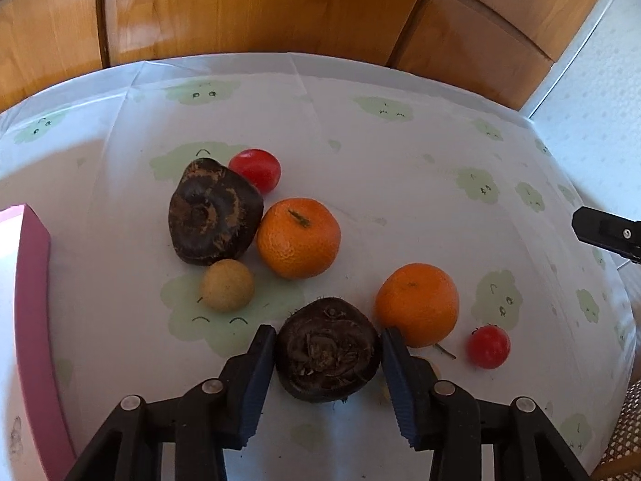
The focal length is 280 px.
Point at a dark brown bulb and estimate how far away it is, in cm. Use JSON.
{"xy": [328, 350], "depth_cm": 10.5}
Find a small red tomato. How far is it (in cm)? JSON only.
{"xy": [488, 346], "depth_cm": 13.5}
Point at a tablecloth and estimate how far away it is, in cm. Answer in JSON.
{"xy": [375, 158], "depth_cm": 21.1}
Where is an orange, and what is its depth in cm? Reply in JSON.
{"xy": [418, 304], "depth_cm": 12.0}
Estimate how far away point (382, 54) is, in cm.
32.4
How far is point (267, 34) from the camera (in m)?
0.26
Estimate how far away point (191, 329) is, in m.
0.12
